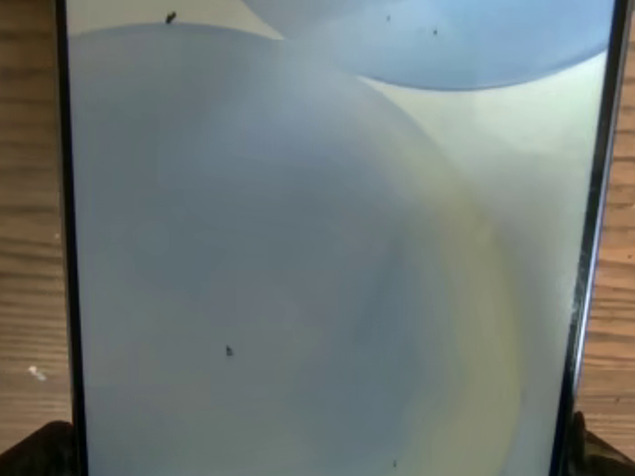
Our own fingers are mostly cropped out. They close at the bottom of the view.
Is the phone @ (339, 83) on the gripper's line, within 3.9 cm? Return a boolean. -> false
